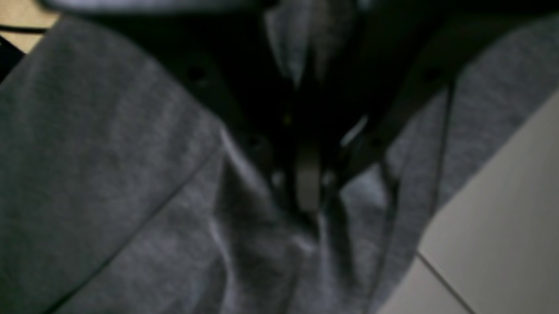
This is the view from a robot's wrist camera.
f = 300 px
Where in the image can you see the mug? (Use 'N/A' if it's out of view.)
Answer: N/A
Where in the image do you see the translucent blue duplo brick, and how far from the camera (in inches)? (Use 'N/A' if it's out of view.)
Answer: N/A
